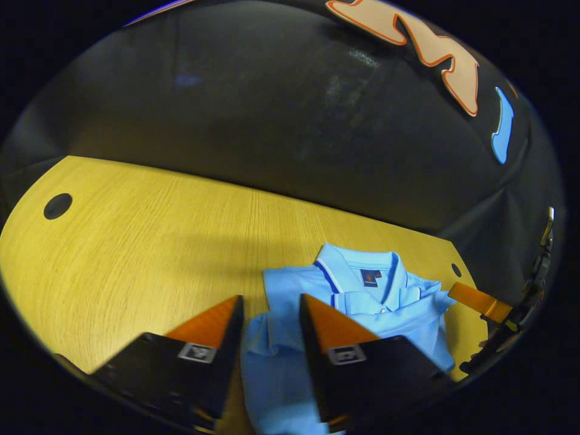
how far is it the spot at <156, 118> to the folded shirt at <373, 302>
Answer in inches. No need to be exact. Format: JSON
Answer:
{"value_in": 14}
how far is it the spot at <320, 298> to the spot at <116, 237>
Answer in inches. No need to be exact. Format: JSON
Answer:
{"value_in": 9}
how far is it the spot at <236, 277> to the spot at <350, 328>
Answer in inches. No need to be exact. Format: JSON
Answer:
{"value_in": 5}
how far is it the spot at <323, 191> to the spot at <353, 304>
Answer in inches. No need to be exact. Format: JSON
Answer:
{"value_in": 7}
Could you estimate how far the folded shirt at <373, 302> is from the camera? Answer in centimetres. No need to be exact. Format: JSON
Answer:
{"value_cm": 19}
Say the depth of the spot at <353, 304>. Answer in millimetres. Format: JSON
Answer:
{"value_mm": 177}
